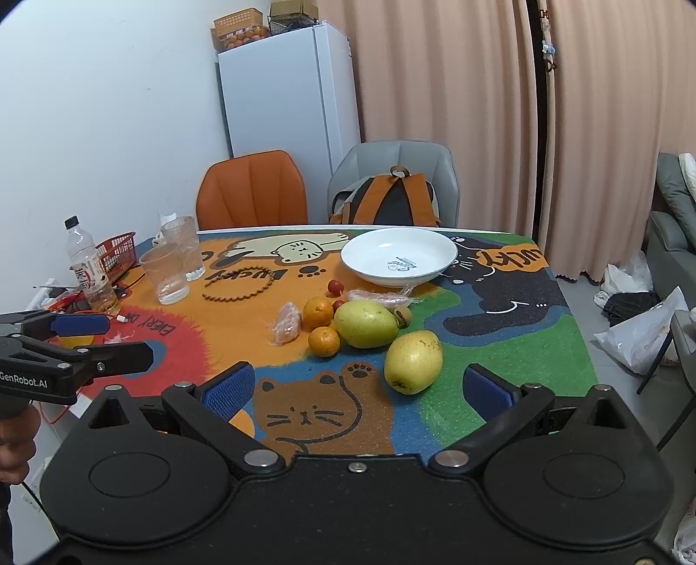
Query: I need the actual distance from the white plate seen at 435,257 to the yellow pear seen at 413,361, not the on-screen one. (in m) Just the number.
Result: 0.309
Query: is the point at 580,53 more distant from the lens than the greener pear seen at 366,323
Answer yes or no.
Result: Yes.
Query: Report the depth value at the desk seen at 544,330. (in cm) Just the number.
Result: 40.5
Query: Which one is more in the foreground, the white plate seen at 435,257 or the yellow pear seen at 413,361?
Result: yellow pear
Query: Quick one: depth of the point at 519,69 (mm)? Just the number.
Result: 1242
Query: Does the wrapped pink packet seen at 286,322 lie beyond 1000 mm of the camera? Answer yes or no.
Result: No.
